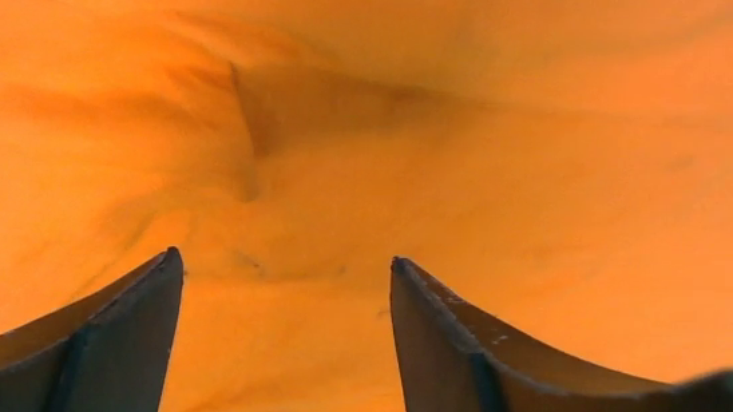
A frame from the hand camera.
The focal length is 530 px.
Looking down the gripper's axis, the fingertips are behind the orange cloth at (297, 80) by 82 mm.
